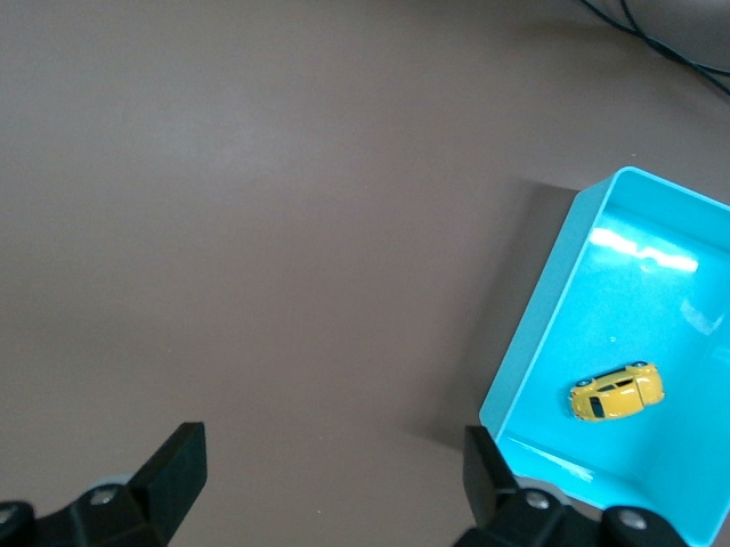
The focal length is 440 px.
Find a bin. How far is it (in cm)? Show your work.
Location: (525, 354)
Edge pixels: (588, 503), (704, 196)
Span in the image = sqrt((704 - 588)**2 + (503 - 196)**2) = 328 px
Actual span ~ 32.1 cm
Distance = focal length * actual span / span in the image = 440 * 32.1 / 328 = 43.1 cm
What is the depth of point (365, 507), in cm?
55.2
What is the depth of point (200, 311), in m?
0.542
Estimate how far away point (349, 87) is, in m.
0.521
